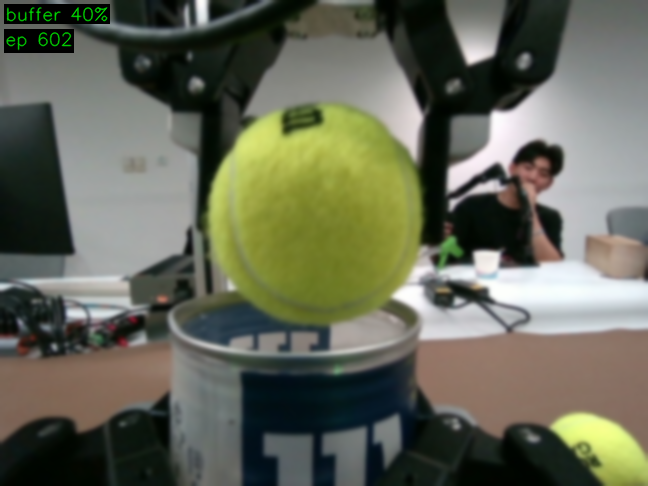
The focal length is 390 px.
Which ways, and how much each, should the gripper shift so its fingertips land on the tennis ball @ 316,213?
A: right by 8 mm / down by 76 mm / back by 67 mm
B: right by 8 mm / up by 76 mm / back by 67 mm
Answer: B
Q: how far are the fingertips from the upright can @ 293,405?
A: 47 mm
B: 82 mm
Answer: B
